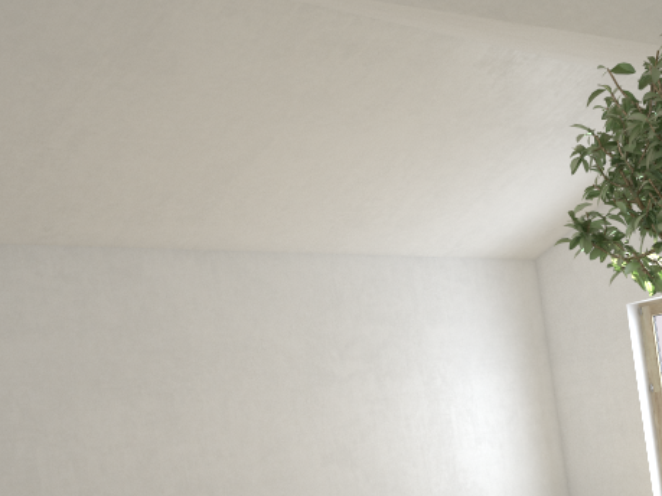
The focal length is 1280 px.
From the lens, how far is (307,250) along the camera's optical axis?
34.5 feet

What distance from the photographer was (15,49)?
23.8 feet

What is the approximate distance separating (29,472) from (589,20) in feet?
15.0

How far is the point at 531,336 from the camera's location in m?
12.3

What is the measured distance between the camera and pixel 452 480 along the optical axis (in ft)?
36.4

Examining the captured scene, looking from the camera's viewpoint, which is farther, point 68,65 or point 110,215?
point 110,215

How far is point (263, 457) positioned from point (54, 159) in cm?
284

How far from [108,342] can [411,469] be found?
2991 millimetres

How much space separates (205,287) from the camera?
9811mm

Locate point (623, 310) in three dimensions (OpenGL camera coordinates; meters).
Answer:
(2.70, -0.55, -11.75)

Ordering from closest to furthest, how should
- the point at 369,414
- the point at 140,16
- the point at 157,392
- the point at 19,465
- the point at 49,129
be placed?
the point at 140,16 < the point at 49,129 < the point at 19,465 < the point at 157,392 < the point at 369,414

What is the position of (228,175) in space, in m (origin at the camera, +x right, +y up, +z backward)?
(-0.68, 0.48, -9.10)

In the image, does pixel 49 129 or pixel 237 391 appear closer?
pixel 49 129

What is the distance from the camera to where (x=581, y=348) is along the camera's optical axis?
12092mm

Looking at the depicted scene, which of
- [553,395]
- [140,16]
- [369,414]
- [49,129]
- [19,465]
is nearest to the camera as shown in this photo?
[140,16]

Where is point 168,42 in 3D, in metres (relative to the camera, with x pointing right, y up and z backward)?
(-0.89, 1.12, -7.65)

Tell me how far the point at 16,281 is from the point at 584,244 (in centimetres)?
616

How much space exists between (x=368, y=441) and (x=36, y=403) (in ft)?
9.64

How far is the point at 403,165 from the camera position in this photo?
32.4 feet

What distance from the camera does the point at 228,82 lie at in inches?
322

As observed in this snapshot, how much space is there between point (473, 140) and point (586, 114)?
101cm

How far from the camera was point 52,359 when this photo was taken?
8.83m

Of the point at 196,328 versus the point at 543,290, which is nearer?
the point at 196,328
